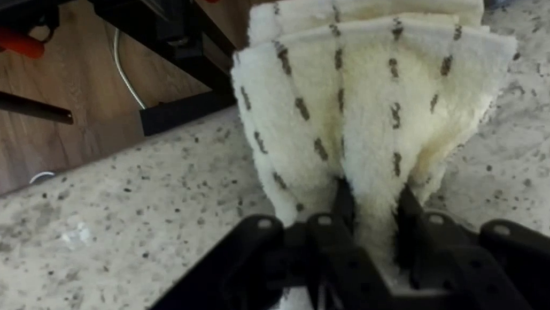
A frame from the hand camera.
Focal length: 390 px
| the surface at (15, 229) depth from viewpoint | 8.1 inches |
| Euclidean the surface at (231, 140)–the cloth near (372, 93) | 3.0 inches |
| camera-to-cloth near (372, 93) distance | 5.5 inches |
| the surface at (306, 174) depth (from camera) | 6.0 inches |
